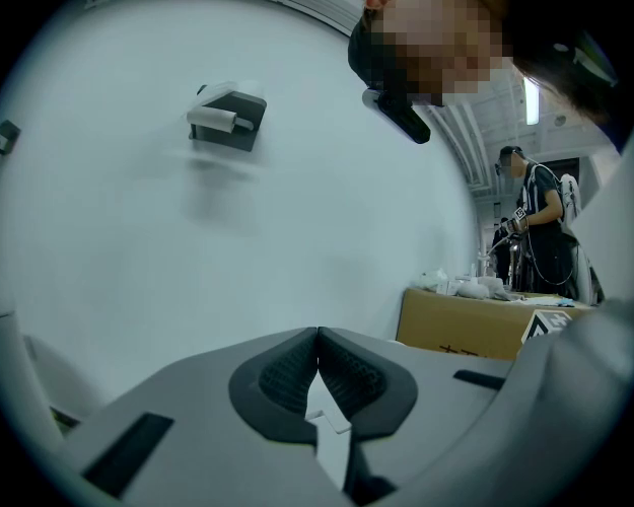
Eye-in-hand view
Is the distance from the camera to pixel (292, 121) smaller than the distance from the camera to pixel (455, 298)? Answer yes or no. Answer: Yes.
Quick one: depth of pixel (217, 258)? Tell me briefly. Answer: Approximately 33.6 centimeters.
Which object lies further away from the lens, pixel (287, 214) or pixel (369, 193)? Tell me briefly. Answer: The farther one is pixel (369, 193).
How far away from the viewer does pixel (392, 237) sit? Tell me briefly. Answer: Roughly 62.8 centimeters.
